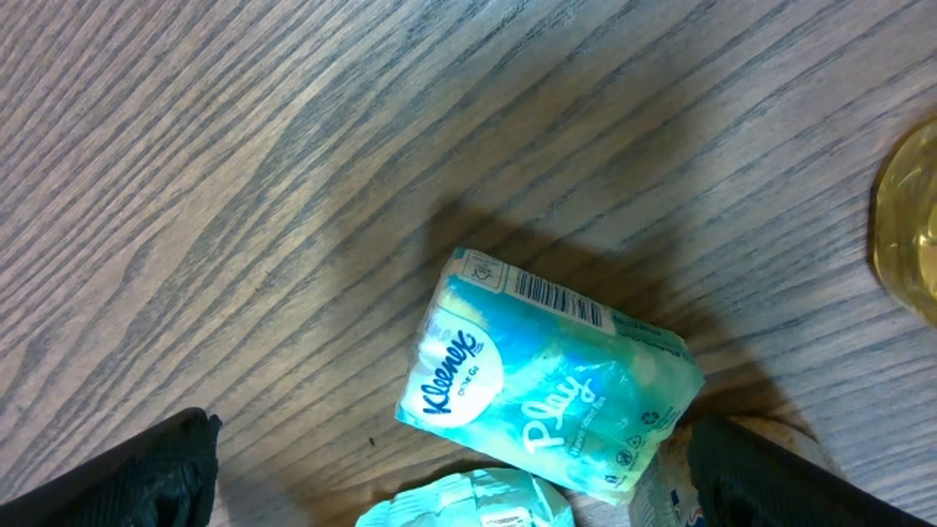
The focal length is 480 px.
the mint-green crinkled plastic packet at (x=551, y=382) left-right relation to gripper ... right
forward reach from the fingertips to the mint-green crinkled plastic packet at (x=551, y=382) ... 3 cm
